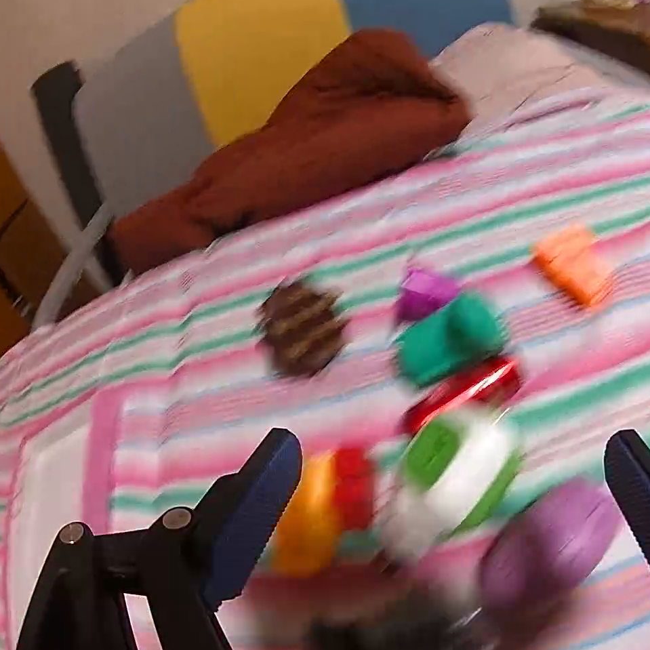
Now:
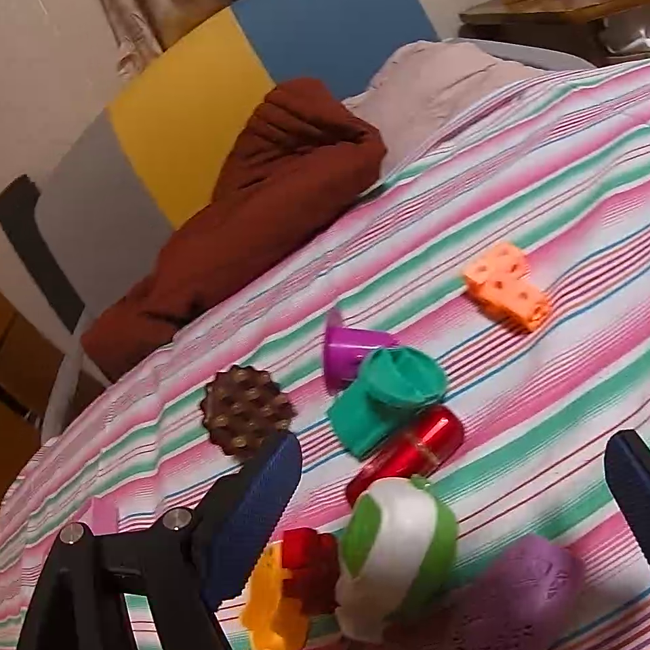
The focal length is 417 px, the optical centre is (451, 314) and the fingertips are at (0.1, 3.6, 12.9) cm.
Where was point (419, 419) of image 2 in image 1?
[481, 363]
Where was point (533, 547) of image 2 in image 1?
[576, 492]
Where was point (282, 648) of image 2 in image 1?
[310, 567]
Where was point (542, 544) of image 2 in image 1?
[585, 489]
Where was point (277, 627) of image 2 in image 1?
[312, 543]
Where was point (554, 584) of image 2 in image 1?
[598, 522]
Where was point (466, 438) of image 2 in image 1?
[522, 388]
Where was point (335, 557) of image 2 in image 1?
[383, 480]
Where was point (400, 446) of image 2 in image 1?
[460, 384]
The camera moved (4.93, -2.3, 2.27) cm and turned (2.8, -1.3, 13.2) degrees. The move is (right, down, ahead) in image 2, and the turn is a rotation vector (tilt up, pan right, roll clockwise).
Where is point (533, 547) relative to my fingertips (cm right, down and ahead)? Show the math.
In image 1: (576, 492)
Lens distortion: too large to triangulate
Depth by eye ≈ 15.0 cm
Right of the camera ≈ 3.4 cm
Down from the camera ≈ 9.6 cm
From the fingertips = (right, down, depth) − fingertips = (3.4, 9.6, 15.0) − (0.1, 3.6, 12.9) = (3.3, 6.0, 2.1) cm
Between the fingers? no
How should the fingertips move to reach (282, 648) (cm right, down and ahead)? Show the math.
In image 1: (310, 567)
Lens distortion: too large to triangulate
Depth by eye ≈ 14.8 cm
Right of the camera ≈ -8.6 cm
Down from the camera ≈ 17.0 cm
From the fingertips = (right, down, depth) − fingertips = (-8.6, 17.0, 14.8) − (0.1, 3.6, 12.9) = (-8.7, 13.4, 1.9) cm
Between the fingers? no
